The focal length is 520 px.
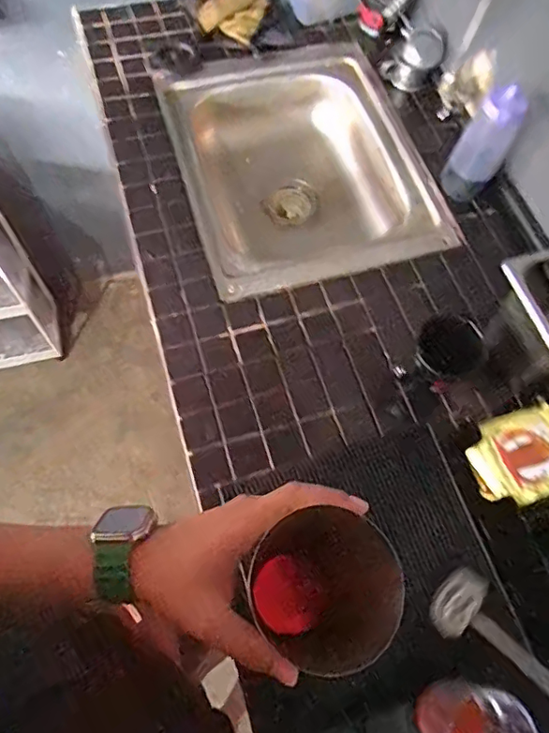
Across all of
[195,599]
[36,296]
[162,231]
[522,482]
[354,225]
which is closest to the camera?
[195,599]

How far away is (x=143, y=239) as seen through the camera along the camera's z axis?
814mm

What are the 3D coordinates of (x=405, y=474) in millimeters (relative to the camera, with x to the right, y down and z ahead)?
(167, 138, 671)

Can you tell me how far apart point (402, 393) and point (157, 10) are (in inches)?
36.38

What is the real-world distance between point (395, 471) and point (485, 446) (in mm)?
119

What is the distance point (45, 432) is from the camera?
1657 mm

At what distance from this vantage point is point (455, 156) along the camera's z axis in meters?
0.832

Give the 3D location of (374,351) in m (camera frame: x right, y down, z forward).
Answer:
(0.141, -0.021, 0.743)

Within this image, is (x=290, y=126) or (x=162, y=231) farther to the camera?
(x=290, y=126)

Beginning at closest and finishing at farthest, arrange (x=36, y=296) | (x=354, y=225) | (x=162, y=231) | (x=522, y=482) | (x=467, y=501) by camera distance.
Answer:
(x=522, y=482) < (x=467, y=501) < (x=162, y=231) < (x=354, y=225) < (x=36, y=296)

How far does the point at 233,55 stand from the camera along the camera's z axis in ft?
3.318

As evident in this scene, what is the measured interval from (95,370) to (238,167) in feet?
2.976

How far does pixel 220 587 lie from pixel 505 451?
16.15 inches

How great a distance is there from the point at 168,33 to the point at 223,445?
0.845 m

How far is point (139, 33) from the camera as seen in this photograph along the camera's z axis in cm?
102.8

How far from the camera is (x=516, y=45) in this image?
87.7 cm

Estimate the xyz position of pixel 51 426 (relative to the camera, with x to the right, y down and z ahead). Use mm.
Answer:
(-704, 188, 1661)

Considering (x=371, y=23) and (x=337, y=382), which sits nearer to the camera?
(x=337, y=382)

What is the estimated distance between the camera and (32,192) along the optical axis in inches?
57.16

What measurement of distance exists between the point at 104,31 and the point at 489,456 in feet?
3.498

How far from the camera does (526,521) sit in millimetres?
612

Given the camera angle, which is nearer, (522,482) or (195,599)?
(195,599)

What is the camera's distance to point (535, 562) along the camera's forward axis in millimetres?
597
